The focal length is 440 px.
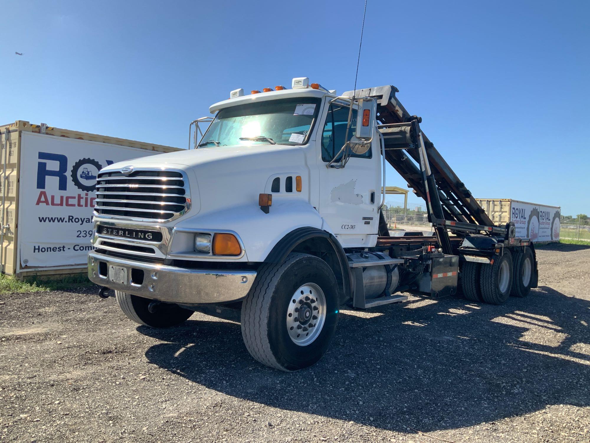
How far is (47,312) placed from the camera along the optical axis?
21.8 feet

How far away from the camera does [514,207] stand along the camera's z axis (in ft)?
84.8

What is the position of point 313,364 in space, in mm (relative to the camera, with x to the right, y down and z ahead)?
(193, 1501, 4664)

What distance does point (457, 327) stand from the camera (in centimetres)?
668

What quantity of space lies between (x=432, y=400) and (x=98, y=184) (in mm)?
4041

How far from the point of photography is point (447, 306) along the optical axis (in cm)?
840

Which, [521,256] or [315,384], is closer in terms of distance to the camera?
[315,384]

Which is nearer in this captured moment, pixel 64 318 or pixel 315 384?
pixel 315 384

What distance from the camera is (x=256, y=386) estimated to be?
4102 mm

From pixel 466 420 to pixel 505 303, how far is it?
6025 millimetres

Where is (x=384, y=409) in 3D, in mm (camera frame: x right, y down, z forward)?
(752, 1572, 3725)

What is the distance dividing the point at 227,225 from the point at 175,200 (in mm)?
521

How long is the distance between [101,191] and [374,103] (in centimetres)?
317

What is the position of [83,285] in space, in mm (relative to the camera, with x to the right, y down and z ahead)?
(-4191, 1263, 8797)

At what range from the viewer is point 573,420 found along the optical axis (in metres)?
3.70

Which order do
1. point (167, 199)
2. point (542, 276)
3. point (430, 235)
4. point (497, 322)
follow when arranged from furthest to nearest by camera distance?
point (542, 276) > point (430, 235) > point (497, 322) > point (167, 199)

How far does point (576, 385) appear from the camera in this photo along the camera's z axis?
14.7 feet

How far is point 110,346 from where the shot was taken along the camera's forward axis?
506cm

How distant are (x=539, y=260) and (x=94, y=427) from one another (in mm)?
19111

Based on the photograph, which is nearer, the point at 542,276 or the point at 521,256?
the point at 521,256

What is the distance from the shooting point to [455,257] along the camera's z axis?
8.14 meters

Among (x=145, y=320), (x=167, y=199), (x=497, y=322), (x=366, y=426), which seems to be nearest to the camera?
(x=366, y=426)

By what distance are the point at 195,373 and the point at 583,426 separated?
3406mm
